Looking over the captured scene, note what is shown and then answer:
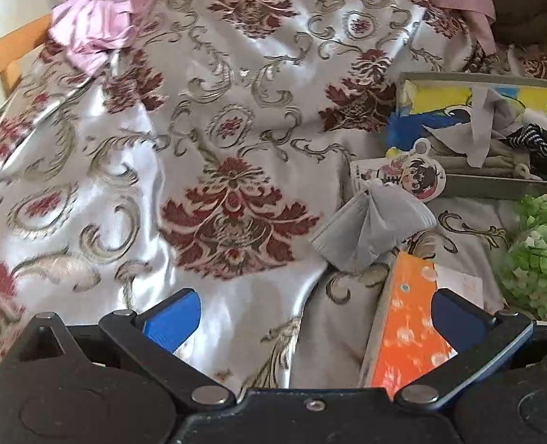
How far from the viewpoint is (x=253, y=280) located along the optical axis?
27.1 cm

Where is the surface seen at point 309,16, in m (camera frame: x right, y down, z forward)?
(0.055, -0.357, 0.548)

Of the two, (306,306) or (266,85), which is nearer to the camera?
(306,306)

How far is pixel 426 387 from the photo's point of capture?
59 mm

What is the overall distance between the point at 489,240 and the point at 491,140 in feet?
0.40

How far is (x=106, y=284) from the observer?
0.790 feet

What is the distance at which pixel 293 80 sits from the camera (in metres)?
0.49

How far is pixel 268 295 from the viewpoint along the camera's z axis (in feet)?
0.86

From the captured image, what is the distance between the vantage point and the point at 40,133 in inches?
14.27

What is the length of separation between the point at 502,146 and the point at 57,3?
45.87 inches

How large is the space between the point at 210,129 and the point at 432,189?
0.29 m

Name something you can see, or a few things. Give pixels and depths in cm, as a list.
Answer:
- bed [224, 105]: 47.3 cm

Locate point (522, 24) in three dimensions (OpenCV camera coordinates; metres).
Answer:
(0.527, -0.430, 0.545)

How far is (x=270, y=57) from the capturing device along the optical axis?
50.6 cm

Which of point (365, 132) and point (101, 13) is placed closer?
point (365, 132)

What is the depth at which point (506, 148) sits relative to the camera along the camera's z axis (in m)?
0.33

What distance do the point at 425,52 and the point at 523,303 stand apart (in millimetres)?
467

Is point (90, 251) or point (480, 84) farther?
point (480, 84)
